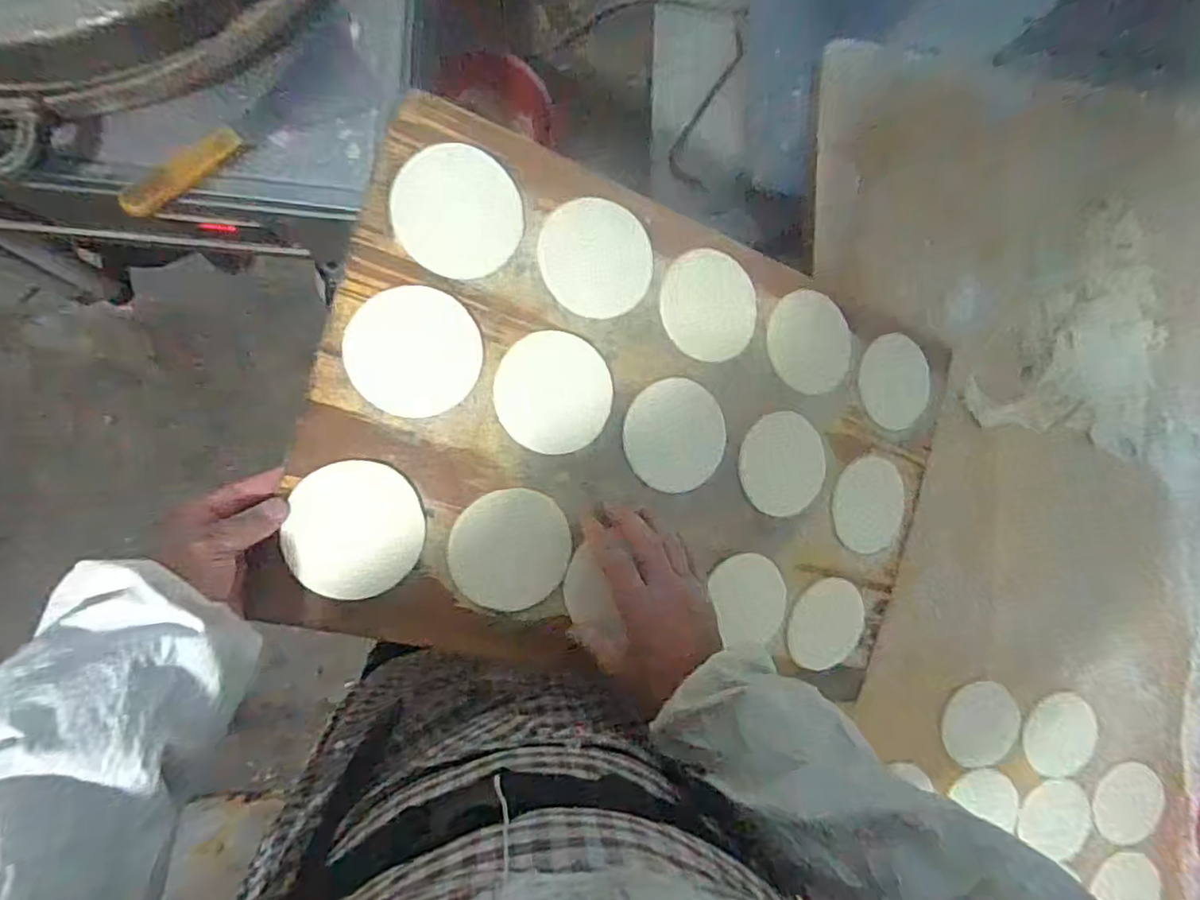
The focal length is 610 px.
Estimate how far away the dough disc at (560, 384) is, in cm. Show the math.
Edge pixels: (553, 330), (553, 455)
Actual size ≈ 10.0 cm
Size in pixels = 455 - 330 = 125 px
Depth = focal length * actual size / size in pixels = 610 * 10.0 / 125 = 48.8 cm
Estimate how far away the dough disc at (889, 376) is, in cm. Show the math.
Edge pixels: (894, 332), (894, 432)
Actual size ≈ 10.1 cm
Size in pixels = 432 - 332 = 100 px
Depth = focal length * actual size / size in pixels = 610 * 10.1 / 100 = 61.6 cm
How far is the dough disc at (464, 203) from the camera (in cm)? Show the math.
Edge pixels: (457, 142), (457, 280)
Actual size ≈ 10.3 cm
Size in pixels = 280 - 142 = 138 px
Depth = focal length * actual size / size in pixels = 610 * 10.3 / 138 = 45.5 cm
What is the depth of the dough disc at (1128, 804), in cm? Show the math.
Edge pixels: (1128, 761), (1128, 846)
Actual size ≈ 9.9 cm
Size in pixels = 846 - 761 = 85 px
Depth = focal length * actual size / size in pixels = 610 * 9.9 / 85 = 71.0 cm
